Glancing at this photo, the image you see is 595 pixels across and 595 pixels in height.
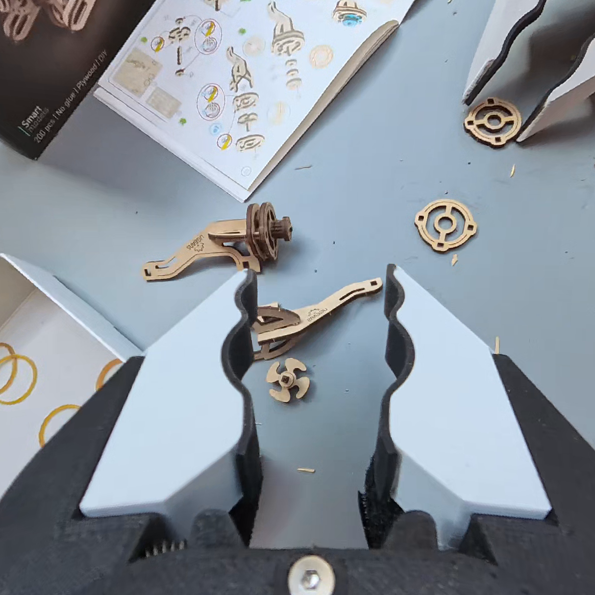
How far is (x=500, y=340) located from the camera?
0.617 feet

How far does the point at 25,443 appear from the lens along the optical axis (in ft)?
0.716

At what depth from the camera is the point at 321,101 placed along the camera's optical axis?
240 millimetres

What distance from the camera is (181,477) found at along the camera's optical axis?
0.222 ft

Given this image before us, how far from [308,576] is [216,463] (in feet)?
0.081

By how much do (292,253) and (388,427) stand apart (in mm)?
158

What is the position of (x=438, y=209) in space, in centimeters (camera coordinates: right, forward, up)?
(7.9, 21.3, 4.9)

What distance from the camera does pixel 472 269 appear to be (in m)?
0.200

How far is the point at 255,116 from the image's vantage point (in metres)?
0.243

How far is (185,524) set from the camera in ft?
0.217

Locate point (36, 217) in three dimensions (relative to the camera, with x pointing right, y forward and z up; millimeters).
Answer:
(-161, 260, 50)

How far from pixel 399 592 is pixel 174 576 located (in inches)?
1.12

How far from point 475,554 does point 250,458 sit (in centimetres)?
4.1

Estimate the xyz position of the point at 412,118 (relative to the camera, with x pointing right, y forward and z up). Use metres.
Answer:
(0.070, 0.231, 0.106)

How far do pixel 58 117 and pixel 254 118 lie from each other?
0.133 meters

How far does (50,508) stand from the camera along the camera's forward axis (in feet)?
0.212

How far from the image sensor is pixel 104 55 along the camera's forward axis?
278 millimetres
